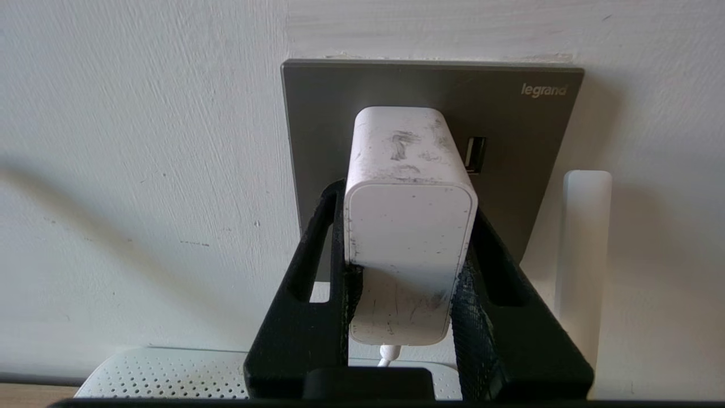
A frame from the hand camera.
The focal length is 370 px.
Between the adapter at (x=410, y=226) and the router at (x=165, y=374), the more distant from the lens is the router.
The camera's distance to pixel (x=214, y=345) comes out to 21 centimetres.
Ranking pixel (x=55, y=385) and pixel (x=45, y=76) by depth, the farther comes out as pixel (x=55, y=385).
